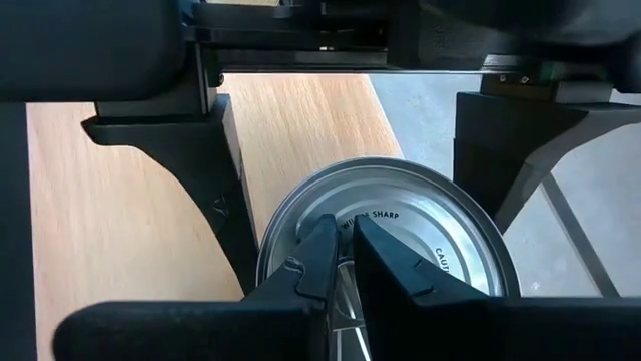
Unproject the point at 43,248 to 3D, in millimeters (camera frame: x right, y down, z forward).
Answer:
(-121, 30, 142)

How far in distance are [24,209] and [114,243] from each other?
0.044 meters

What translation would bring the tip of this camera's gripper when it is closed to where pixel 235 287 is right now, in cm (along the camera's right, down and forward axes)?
(-4.8, 3.0, 3.7)

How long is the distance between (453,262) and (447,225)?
12mm

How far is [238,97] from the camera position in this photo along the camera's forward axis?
0.572 feet

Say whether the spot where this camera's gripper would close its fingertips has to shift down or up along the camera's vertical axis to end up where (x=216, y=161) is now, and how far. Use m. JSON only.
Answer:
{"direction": "up", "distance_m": 0.023}

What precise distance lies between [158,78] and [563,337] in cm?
6.8

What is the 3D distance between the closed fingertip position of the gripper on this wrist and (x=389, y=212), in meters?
0.015

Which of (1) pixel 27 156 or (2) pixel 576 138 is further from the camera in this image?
(1) pixel 27 156

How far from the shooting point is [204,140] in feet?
0.244

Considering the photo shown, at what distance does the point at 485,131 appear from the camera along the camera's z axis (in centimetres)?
11.3

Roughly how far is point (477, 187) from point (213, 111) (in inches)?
3.71

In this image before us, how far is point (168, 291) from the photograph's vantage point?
0.466ft

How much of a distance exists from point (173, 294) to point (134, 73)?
0.380ft

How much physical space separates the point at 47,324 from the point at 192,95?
0.132 meters

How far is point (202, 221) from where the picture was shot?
0.154 metres

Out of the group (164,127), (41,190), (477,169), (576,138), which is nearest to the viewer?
(164,127)

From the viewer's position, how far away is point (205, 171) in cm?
8.0

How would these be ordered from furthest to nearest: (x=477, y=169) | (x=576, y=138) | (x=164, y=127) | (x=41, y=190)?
1. (x=41, y=190)
2. (x=477, y=169)
3. (x=576, y=138)
4. (x=164, y=127)

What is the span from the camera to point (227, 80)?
0.581ft

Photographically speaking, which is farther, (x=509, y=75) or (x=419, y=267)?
(x=509, y=75)

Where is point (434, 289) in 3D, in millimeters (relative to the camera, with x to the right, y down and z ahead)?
(22, 21, 62)

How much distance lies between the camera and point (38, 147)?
0.507 feet

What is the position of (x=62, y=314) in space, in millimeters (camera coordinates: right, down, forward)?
(-107, 56, 135)

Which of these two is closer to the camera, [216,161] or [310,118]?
[216,161]

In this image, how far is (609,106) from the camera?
89 mm

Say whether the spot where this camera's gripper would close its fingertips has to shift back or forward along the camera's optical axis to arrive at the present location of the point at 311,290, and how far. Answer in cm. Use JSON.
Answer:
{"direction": "back", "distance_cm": 4.8}
